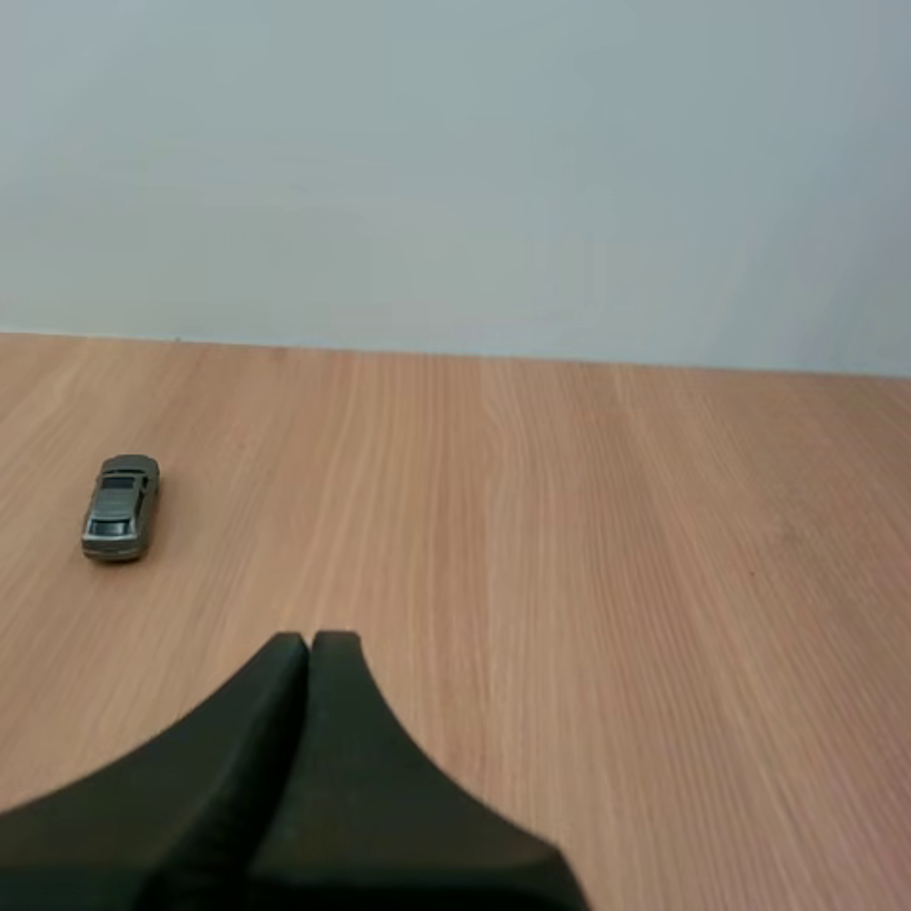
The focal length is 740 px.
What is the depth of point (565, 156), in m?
0.42
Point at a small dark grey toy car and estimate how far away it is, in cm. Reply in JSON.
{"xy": [128, 484], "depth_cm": 33.2}
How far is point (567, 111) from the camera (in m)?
0.40
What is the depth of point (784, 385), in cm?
46.9
